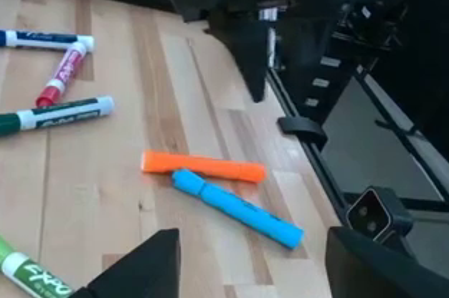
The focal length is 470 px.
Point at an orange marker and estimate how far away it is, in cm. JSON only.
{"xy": [159, 164], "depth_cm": 41.4}
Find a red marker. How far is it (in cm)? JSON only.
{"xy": [55, 89], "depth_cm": 43.9}
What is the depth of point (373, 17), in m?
0.782
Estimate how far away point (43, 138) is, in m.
0.410
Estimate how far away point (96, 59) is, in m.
0.530
